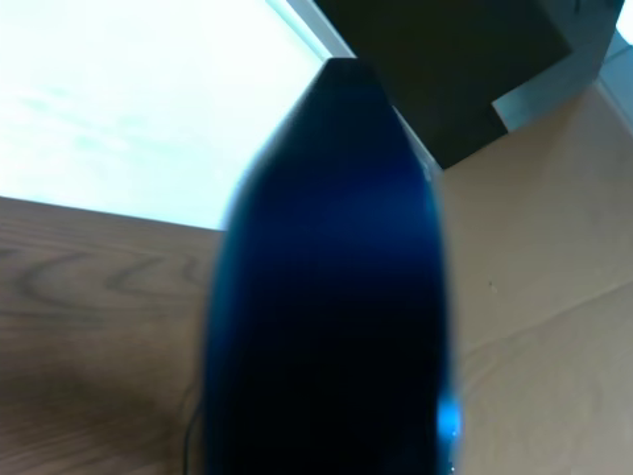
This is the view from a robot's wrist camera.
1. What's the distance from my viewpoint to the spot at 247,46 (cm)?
43.6
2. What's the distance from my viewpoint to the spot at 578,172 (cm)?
88.0
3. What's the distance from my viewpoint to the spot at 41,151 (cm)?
45.0
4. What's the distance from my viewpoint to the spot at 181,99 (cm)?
46.6
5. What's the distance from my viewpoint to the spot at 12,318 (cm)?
42.9
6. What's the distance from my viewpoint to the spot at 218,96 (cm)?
48.4
